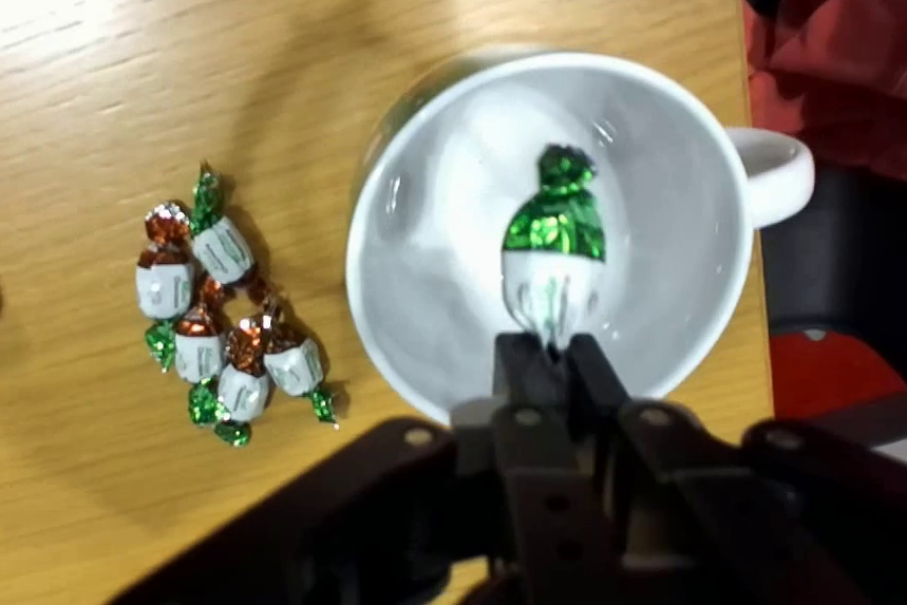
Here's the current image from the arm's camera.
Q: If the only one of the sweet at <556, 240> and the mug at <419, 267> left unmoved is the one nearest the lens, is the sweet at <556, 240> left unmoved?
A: yes
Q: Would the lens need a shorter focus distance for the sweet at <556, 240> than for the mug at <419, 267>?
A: yes
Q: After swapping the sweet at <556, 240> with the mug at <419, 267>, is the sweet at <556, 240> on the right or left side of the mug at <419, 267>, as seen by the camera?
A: left
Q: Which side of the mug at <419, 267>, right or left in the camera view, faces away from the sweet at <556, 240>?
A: left
